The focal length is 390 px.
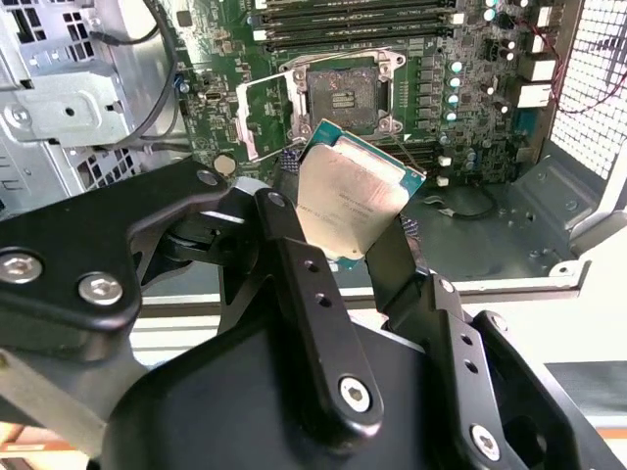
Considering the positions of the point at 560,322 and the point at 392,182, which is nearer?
the point at 392,182

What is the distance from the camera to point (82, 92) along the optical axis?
0.836 ft

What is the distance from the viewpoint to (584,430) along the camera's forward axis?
83mm

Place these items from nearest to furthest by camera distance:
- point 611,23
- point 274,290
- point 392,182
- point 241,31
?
point 274,290 → point 392,182 → point 611,23 → point 241,31

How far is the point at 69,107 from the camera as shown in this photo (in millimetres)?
261

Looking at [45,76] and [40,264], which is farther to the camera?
[45,76]

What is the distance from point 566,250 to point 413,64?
0.599 ft

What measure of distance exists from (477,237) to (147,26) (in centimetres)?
31.8

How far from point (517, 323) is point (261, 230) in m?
0.236

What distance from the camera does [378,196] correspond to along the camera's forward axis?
0.145 metres

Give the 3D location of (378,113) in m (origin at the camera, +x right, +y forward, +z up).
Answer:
(0.058, 0.337, 0.104)

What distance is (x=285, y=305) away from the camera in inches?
3.07

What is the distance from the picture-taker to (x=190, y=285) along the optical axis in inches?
10.75

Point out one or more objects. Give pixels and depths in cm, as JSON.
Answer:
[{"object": "cpu", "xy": [352, 201], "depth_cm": 14.7}]

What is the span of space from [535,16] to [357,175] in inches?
10.00

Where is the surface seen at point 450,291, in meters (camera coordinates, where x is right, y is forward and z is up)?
(0.042, 0.119, -0.018)

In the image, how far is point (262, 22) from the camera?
0.289m

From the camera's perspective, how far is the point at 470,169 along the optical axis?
366 mm
